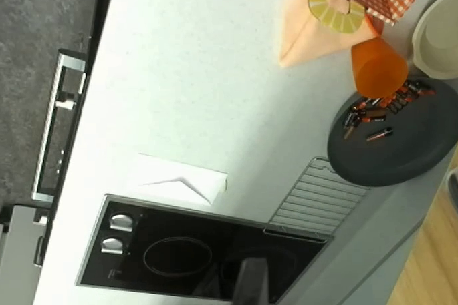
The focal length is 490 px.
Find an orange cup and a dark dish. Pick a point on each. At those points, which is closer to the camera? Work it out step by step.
Orange cup: pixel (380, 71), depth ≈ 73.0 cm
Dark dish: pixel (398, 161), depth ≈ 97.1 cm
Compare the depths: 73.0 < 97.1
Closer to the camera: orange cup
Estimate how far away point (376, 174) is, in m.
0.985
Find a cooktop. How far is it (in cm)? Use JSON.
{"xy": [191, 287], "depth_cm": 120.4}
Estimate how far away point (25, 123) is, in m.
1.793
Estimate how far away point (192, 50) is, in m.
0.717
